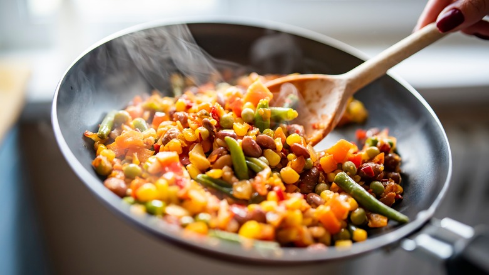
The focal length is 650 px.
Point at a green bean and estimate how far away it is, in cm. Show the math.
Pixel: (367, 198)
Opposite edges: (335, 177), (405, 222)
Size in pixels = sqrt((405 - 335)^2 + (222 - 177)^2) = 83 px
Actual size: about 5.2 cm
Depth = focal length * actual size / size in pixels = 650 * 5.2 / 83 = 40.7 cm
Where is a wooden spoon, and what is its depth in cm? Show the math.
Pixel: (348, 83)
Opposite edges: (299, 112), (437, 29)
Size in pixels = sqrt((437 - 299)^2 + (112 - 29)^2) = 161 px
Actual size: about 11.2 cm
Depth = focal length * actual size / size in pixels = 650 * 11.2 / 161 = 45.2 cm
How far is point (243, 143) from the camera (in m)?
0.403
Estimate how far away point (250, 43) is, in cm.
50.1
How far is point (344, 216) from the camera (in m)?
0.384
